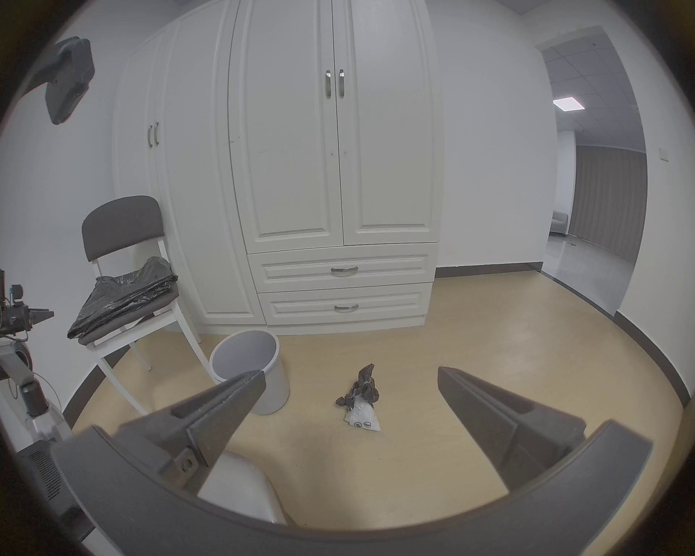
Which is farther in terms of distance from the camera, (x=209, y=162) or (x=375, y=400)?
(x=209, y=162)

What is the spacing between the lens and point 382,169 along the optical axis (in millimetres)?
604

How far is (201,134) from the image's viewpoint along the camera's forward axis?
0.49 meters

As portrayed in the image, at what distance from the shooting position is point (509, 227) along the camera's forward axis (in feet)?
4.08

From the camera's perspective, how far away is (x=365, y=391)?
1.570 ft

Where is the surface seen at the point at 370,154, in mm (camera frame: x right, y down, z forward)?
(85, -433, 581)

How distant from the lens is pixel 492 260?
1.37 metres

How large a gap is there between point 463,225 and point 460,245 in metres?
0.15

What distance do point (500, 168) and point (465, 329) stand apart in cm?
122.4

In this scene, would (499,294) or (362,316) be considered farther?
(499,294)

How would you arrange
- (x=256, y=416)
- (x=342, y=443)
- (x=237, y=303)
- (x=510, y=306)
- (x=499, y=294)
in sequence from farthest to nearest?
(x=499, y=294) → (x=510, y=306) → (x=237, y=303) → (x=256, y=416) → (x=342, y=443)

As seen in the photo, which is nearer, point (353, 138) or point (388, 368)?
point (353, 138)

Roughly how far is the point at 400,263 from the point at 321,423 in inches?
26.07

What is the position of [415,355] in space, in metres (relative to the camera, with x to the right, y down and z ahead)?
(0.299, 0.337, 0.758)

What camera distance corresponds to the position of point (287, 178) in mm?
602

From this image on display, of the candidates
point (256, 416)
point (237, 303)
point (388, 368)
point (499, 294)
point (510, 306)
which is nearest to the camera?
point (256, 416)

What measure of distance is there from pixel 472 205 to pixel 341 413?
4.890 feet

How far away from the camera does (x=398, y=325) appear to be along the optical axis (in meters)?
0.92

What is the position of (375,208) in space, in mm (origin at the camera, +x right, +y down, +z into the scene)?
(109, -258, 665)

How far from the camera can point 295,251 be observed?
2.363ft

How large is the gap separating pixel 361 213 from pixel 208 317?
0.92 meters

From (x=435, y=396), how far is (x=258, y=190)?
0.98 m

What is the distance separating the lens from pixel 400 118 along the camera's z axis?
1.711 ft
